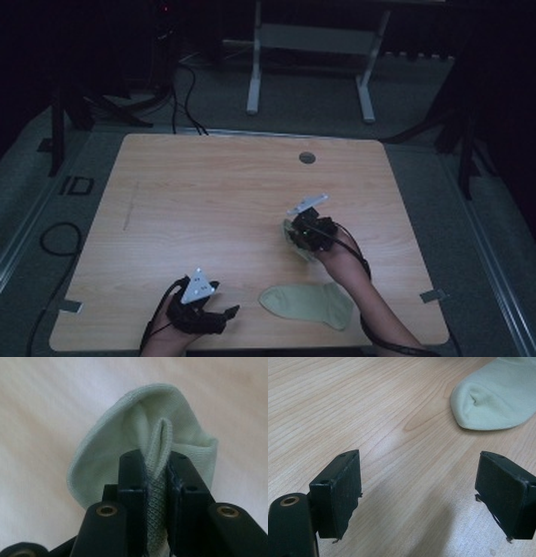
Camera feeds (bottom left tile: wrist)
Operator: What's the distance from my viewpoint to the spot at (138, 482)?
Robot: around 8.0 cm
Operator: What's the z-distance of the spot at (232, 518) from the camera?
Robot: around 7.0 cm
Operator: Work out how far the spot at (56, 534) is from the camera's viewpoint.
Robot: around 15.5 cm
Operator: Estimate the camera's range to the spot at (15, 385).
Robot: around 18.0 cm
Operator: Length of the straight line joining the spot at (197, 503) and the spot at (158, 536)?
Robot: around 2.2 cm
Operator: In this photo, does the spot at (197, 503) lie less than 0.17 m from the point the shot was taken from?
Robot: yes
